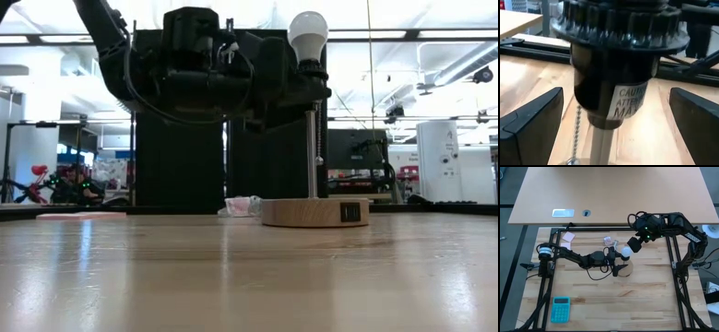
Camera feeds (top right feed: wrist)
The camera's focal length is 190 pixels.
(1) Next target the black socket at <617, 55>: what gripper-frame move gets the fingertips there? In millimetres, please. A rough figure will do. Count right and up and forward as positive.
Solution: (-4, +37, -39)
